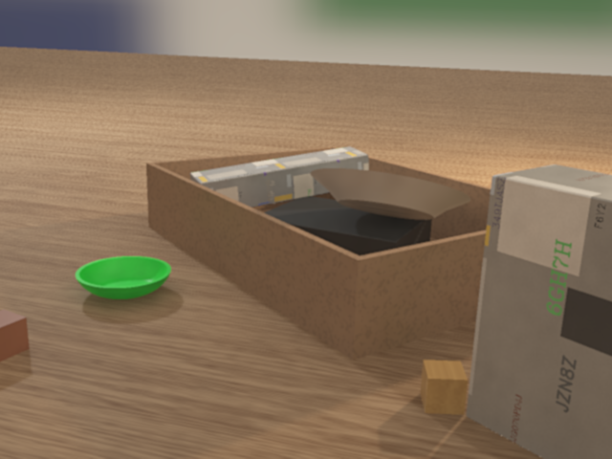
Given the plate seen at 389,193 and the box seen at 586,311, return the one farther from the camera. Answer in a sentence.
The plate is farther.

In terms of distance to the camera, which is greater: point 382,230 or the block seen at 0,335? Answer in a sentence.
Point 382,230, it's more distant.

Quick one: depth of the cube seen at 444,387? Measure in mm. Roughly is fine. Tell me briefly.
About 403 mm.

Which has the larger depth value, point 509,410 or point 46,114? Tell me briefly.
Looks like point 46,114.

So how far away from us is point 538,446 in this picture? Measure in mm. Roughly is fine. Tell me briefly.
367 mm, roughly.

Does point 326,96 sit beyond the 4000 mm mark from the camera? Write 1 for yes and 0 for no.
0

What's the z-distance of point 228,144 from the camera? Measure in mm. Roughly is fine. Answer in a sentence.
It's roughly 1330 mm from the lens.

